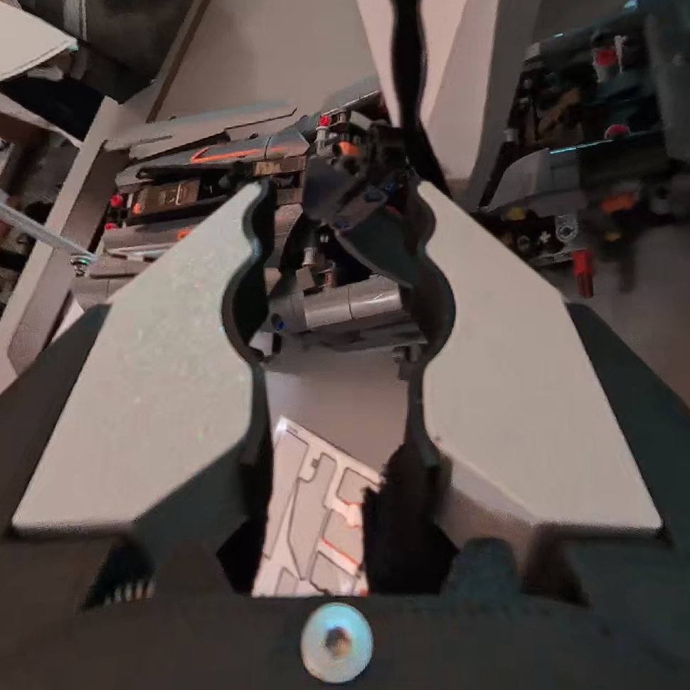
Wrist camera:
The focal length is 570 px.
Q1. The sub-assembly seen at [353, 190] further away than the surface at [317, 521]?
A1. No.

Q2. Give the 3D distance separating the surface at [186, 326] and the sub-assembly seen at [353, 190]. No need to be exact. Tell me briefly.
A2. Approximately 7 centimetres.

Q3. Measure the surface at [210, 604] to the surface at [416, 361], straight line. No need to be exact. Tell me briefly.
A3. Just about 20 centimetres.

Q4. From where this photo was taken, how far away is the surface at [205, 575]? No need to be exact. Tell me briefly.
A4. 6 centimetres from the camera.

